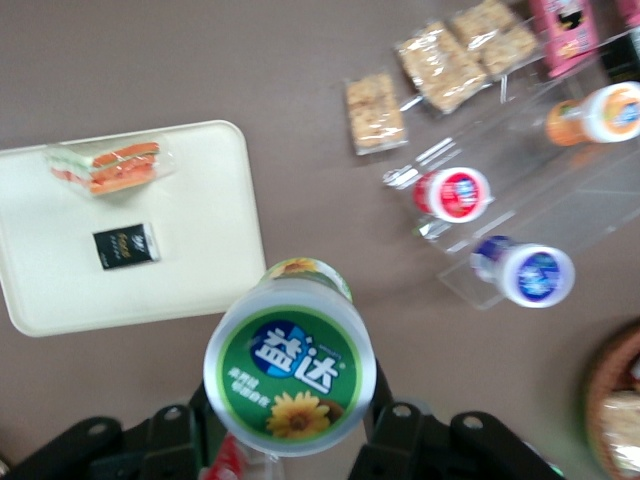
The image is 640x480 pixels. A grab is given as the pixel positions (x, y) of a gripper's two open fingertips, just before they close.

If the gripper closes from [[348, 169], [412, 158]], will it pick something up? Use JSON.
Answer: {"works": false, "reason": "misses"}

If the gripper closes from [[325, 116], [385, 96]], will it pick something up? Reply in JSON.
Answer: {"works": false, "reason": "finger_hits_object"}

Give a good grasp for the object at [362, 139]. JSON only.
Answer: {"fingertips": [[342, 118], [404, 108]]}

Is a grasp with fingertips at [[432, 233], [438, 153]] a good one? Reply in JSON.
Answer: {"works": true}

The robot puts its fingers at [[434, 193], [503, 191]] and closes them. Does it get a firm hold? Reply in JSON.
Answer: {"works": false, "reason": "finger_hits_object"}

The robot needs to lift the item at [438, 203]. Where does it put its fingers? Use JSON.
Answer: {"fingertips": [[444, 228], [452, 160]]}

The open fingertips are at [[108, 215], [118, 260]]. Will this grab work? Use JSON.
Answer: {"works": false, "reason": "finger_hits_object"}

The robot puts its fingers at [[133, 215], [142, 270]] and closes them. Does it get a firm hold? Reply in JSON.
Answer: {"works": true}

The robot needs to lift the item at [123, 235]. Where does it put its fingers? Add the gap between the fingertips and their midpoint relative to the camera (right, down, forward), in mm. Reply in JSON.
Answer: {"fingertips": [[124, 219], [137, 269]], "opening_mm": 73, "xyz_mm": [-275, 6, 545]}

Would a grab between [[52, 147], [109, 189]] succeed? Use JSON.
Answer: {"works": false, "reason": "finger_hits_object"}

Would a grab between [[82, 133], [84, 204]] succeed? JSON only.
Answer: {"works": true}

